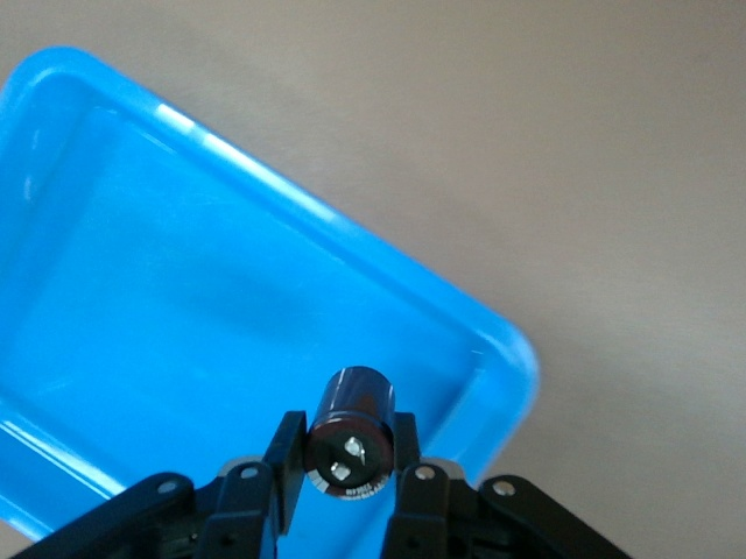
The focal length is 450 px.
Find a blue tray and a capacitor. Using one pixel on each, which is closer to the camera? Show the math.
Blue tray: pixel (188, 297), depth ≈ 27.7 cm
Capacitor: pixel (347, 459), depth ≈ 14.6 cm
Comparison: 14.6 < 27.7
Answer: capacitor
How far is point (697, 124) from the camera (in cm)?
24.8
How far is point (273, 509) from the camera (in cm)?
11.4
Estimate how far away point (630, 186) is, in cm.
25.3
